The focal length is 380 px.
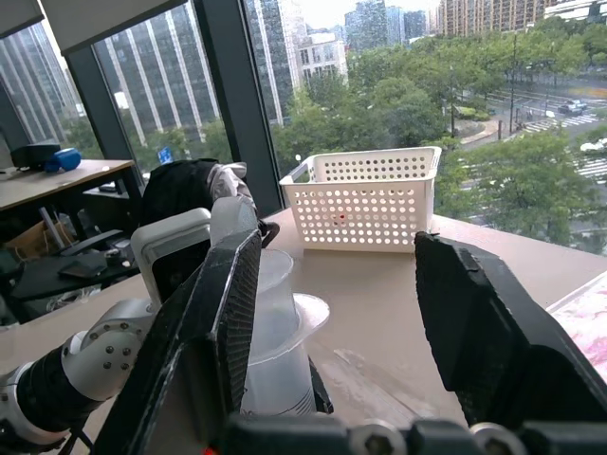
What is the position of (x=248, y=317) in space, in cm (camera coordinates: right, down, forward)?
(-1.1, 1.9, 8.2)

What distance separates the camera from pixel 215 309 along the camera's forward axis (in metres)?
0.064

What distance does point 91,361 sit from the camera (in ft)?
0.850

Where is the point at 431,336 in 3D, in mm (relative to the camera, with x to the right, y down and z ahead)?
(31, 25, 87)

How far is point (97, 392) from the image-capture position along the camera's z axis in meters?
0.262

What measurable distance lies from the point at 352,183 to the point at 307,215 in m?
0.097

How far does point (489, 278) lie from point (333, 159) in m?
0.675

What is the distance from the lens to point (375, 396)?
14.04 inches

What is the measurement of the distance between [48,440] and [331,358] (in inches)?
10.23

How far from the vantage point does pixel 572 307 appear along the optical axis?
0.371 metres

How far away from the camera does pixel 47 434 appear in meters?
0.268

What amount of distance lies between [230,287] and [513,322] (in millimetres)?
49

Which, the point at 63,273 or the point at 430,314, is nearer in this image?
the point at 430,314

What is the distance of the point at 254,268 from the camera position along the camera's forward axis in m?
0.093

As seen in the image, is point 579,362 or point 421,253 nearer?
point 579,362

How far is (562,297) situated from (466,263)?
0.431 m

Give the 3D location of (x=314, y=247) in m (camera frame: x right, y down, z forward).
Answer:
(0.025, 0.031, 0.633)

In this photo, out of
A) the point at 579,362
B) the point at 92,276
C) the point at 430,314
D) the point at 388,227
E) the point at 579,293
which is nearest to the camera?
the point at 579,362

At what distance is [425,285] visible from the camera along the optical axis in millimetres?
92

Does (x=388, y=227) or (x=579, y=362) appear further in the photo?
(x=388, y=227)

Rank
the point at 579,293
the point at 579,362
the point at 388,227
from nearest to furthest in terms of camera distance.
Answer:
the point at 579,362 < the point at 579,293 < the point at 388,227

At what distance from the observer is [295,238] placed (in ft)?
2.274

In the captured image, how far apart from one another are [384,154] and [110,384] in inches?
22.02
